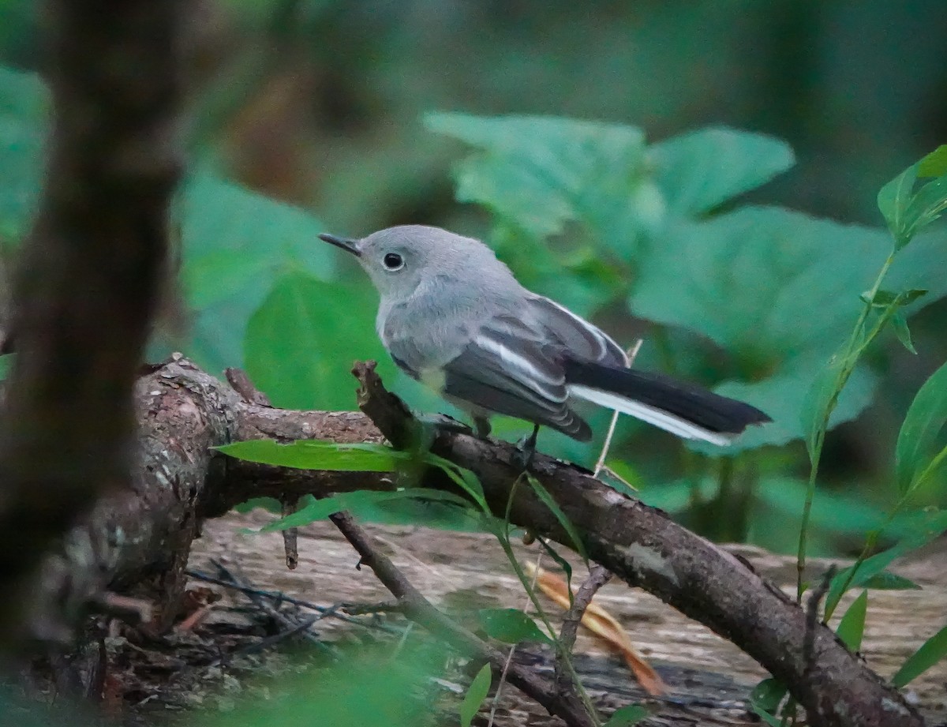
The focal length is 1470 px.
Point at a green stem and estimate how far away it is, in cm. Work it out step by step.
Position in the image: (829, 406)
Edges: (795, 597), (892, 250)
Apparent size = sqrt((892 - 795)^2 + (597 - 250)^2) = 360 px
Real size ≈ 6.5 cm
Depth = focal length * real size / apparent size = 1470 * 6.5 / 360 = 26.5 cm
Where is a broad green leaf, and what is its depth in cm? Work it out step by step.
Position in the image: (761, 281)
Edges: (633, 290), (928, 261)
Apparent size = sqrt((928 - 633)^2 + (290 - 261)^2) = 296 px
Real size ≈ 8.2 cm
Depth = focal length * real size / apparent size = 1470 * 8.2 / 296 = 40.7 cm
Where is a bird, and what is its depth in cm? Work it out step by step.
Position in the image: (516, 342)
Edges: (319, 236), (728, 440)
Apparent size = sqrt((728 - 319)^2 + (440 - 236)^2) = 457 px
Real size ≈ 9.9 cm
Depth = focal length * real size / apparent size = 1470 * 9.9 / 457 = 31.8 cm
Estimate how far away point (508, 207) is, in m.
0.430
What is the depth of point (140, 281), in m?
0.157
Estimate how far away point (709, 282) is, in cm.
40.5
